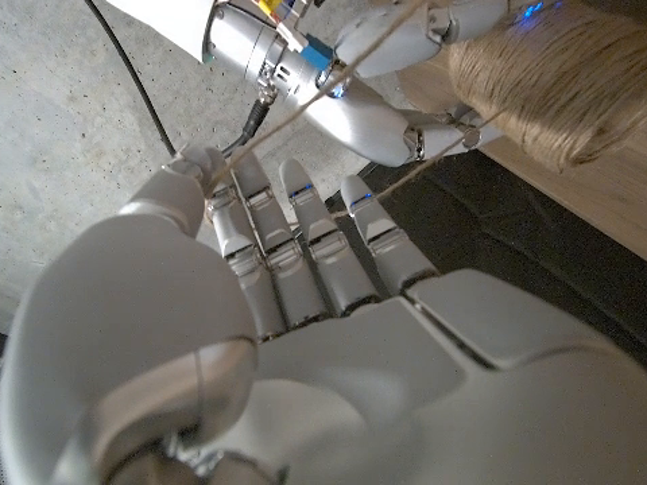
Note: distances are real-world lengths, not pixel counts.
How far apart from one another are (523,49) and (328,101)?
118 mm

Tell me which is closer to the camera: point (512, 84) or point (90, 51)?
point (512, 84)

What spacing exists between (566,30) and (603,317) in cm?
40.3

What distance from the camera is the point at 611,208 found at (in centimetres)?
46.8

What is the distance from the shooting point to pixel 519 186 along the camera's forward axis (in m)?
0.626

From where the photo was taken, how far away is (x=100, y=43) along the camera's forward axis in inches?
23.56

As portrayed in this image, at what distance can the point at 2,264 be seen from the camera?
2.582 ft

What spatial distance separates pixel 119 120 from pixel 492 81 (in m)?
0.807

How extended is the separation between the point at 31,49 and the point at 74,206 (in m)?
0.368

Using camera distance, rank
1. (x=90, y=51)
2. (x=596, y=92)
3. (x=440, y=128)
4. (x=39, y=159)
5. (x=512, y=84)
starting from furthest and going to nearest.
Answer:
(x=39, y=159) → (x=90, y=51) → (x=440, y=128) → (x=512, y=84) → (x=596, y=92)

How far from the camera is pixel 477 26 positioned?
20.0cm

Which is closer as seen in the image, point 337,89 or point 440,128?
point 337,89

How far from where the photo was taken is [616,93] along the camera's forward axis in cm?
17.8

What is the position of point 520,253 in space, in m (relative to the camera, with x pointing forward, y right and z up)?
(0.558, 0.319, -0.019)

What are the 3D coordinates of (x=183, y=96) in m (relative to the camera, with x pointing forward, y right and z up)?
(0.715, -0.353, 0.338)

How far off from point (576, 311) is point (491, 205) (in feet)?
0.740

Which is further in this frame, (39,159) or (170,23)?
(39,159)

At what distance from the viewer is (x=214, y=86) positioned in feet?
2.395

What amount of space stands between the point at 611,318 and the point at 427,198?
36.6 cm

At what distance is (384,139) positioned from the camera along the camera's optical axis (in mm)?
245

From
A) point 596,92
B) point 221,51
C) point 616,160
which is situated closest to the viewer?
point 596,92

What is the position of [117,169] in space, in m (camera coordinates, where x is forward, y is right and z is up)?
(0.754, -0.571, 0.188)

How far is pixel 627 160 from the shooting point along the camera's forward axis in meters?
0.400
